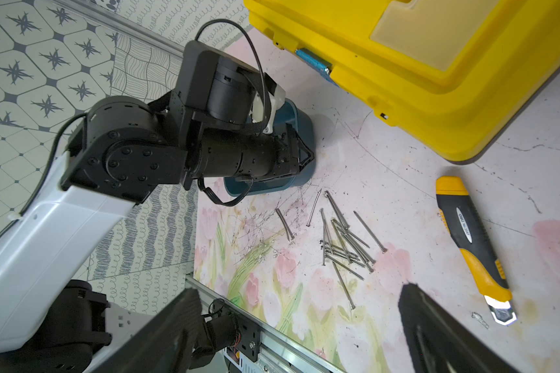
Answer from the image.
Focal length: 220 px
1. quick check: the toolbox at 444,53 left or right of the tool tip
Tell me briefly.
Hmm, right.
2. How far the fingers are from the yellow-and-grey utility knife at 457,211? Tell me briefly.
Something like 24.7cm.
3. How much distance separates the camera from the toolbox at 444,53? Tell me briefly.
Roughly 14.3cm.
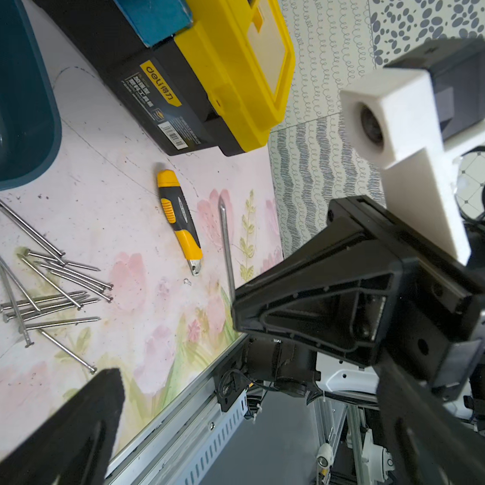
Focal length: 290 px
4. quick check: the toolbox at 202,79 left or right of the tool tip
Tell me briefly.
Hmm, left.
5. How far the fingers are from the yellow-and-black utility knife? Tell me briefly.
Something like 32.8cm.
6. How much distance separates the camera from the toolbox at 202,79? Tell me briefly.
Roughly 28.5cm.
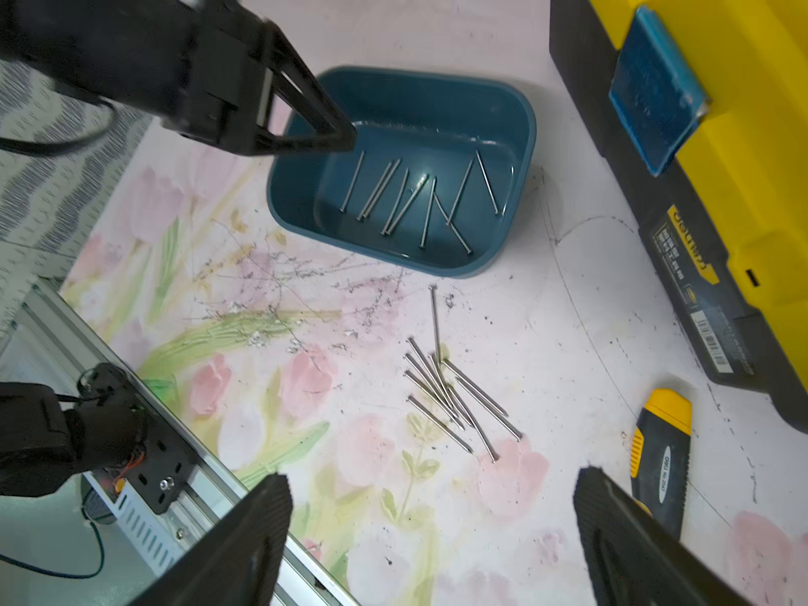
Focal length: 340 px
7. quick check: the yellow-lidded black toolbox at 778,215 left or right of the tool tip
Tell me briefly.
Hmm, right.
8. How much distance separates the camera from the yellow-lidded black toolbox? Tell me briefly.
Roughly 14.0cm.
